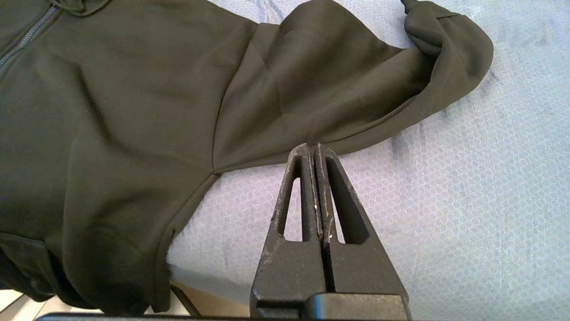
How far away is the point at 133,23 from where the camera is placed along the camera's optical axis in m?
0.378

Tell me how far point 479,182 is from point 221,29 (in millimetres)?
383

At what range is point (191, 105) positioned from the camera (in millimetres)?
339

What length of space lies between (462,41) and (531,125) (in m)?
0.142

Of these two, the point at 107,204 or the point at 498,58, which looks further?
the point at 498,58

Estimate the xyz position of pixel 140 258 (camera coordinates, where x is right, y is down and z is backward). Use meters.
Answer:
(-0.164, 0.110, -0.321)

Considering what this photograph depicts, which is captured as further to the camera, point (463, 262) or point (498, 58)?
point (498, 58)

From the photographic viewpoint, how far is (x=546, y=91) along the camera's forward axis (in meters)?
0.391

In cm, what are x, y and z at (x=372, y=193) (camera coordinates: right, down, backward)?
(10.0, 3.7, -32.8)

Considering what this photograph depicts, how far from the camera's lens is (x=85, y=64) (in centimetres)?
35.4

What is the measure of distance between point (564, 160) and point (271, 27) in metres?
0.413

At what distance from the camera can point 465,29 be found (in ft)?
1.264

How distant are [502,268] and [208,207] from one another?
12.79 inches

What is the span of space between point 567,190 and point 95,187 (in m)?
0.538

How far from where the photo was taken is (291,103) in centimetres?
34.5

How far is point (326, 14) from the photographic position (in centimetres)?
35.8

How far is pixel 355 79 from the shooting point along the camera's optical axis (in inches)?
14.22

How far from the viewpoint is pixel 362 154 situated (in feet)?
1.139

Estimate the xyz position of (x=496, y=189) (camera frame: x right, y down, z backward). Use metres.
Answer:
(0.250, 0.033, -0.334)

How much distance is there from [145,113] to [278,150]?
160 mm
